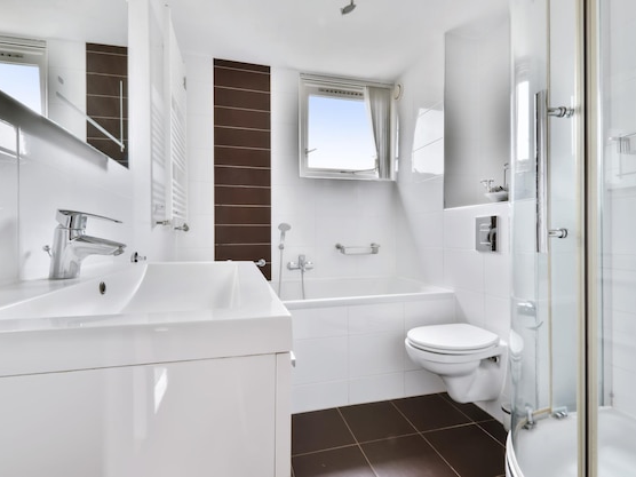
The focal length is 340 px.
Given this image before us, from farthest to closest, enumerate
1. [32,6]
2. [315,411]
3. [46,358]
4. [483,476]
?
[315,411] → [483,476] → [32,6] → [46,358]

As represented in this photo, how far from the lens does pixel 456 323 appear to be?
90.1 inches

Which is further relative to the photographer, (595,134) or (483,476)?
(483,476)

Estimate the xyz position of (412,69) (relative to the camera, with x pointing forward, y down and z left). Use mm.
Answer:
(2914, -1458, -813)

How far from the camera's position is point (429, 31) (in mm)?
2443

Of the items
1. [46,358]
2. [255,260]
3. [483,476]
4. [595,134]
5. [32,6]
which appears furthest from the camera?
[255,260]

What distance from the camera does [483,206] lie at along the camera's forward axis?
2054 mm

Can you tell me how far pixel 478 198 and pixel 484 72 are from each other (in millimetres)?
921

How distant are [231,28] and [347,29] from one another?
0.82 meters

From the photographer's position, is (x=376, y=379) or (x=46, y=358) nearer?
(x=46, y=358)

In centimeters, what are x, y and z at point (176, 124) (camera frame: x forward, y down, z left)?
(223, -76, 94)

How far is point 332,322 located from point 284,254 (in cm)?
111

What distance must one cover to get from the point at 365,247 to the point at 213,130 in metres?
1.69

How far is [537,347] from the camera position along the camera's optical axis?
1.19m

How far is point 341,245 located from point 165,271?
1.91m

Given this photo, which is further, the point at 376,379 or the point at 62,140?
the point at 376,379

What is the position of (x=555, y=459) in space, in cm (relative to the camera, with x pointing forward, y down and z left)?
(108, 71, -76)

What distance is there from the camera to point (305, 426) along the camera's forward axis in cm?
181

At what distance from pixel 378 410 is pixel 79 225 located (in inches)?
71.3

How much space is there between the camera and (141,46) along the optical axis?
1.69 meters

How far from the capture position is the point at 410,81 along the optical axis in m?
2.96

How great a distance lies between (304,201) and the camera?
306cm

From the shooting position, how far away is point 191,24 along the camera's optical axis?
234cm
